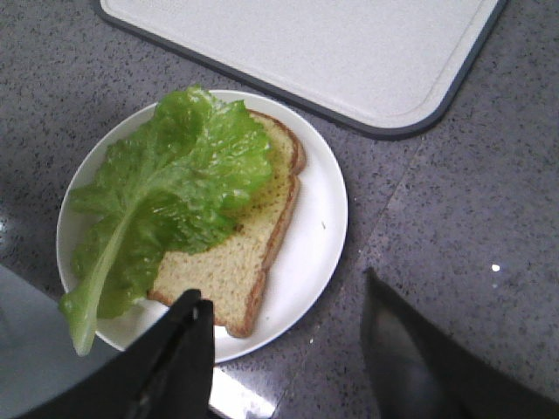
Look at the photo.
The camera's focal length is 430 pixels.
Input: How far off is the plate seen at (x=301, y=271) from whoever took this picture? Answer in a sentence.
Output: It's 265 millimeters away.
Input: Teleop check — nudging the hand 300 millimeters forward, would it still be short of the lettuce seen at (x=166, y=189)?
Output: no
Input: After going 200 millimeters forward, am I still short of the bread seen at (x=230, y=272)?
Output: no
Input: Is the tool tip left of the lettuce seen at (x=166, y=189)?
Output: no
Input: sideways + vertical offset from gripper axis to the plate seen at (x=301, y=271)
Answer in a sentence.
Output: You'd move 11 millimeters right and 64 millimeters down.
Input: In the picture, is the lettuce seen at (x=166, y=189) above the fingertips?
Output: Yes.
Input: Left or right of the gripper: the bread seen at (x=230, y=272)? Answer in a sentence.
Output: It's left for the bread seen at (x=230, y=272).
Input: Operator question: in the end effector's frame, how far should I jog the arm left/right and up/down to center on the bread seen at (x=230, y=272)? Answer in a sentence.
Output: It's 31 millimeters left and 58 millimeters down.
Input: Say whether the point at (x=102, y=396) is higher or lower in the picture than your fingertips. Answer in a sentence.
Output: In the picture, the point at (x=102, y=396) appears lower than the fingertips.
